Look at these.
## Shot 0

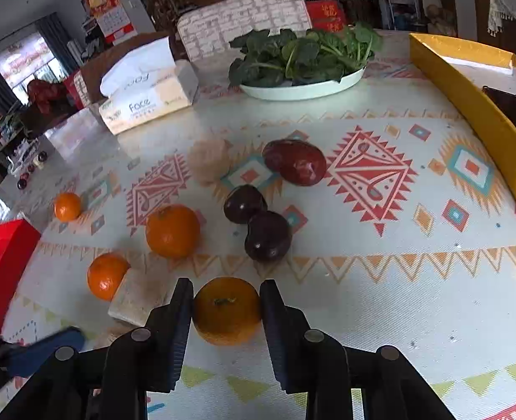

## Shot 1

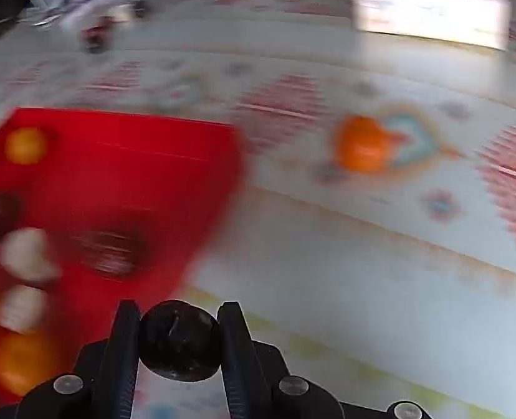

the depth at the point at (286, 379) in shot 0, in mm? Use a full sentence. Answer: Judging by eye, the point at (286, 379) in shot 0 is 64 millimetres from the camera.
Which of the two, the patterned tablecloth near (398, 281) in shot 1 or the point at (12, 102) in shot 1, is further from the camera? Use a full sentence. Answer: Of the patterned tablecloth near (398, 281) in shot 1 and the point at (12, 102) in shot 1, the one with the larger depth is the point at (12, 102) in shot 1.
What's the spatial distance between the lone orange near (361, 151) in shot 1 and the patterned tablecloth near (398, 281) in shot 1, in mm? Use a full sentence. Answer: Taking depth into account, the lone orange near (361, 151) in shot 1 and the patterned tablecloth near (398, 281) in shot 1 are 73 millimetres apart.
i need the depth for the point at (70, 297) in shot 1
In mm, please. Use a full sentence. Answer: The camera's distance to the point at (70, 297) in shot 1 comes out to 198 millimetres.
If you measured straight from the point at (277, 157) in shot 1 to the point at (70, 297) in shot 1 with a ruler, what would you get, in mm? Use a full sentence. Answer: The 3D distance between the point at (277, 157) in shot 1 and the point at (70, 297) in shot 1 comes to 153 millimetres.
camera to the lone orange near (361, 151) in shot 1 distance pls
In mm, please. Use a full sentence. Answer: The estimated depth of the lone orange near (361, 151) in shot 1 from the camera is 207 millimetres.
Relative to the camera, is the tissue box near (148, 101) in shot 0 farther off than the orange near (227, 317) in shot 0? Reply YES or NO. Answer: YES
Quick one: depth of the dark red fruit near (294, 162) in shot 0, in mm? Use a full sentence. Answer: The camera is separated from the dark red fruit near (294, 162) in shot 0 by 161 millimetres.
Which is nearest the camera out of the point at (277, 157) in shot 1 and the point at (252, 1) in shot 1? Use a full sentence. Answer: Comparing the point at (277, 157) in shot 1 with the point at (252, 1) in shot 1, the nearer to the camera is the point at (277, 157) in shot 1.
